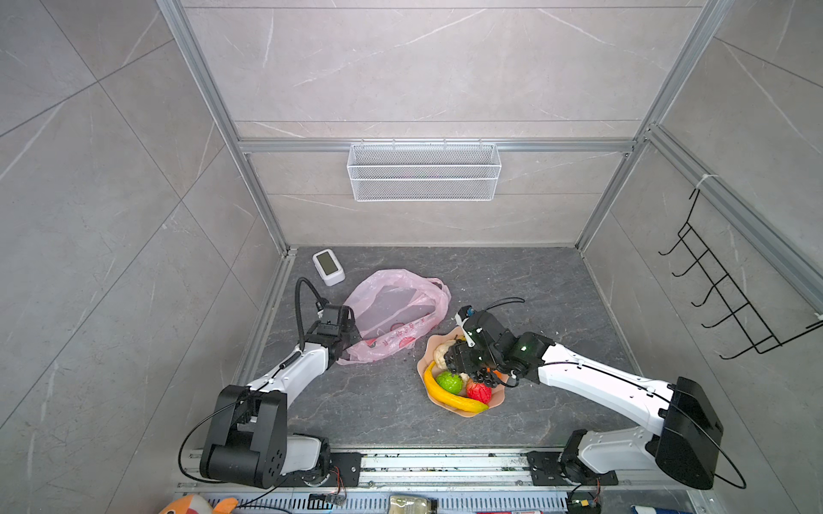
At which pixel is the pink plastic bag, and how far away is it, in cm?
(392, 309), 104.5 cm
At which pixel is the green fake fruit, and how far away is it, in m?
(453, 383), 0.807 m
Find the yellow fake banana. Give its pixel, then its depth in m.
(450, 398), 0.780 m
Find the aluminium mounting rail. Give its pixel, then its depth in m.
(635, 468), 0.538 m
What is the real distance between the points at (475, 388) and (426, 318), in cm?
23.5
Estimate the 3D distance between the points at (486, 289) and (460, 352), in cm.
42.7
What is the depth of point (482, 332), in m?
0.607
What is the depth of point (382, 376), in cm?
90.4
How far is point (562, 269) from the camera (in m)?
1.170
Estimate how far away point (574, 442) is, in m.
0.671
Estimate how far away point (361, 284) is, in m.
0.961
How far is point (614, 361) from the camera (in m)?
0.935
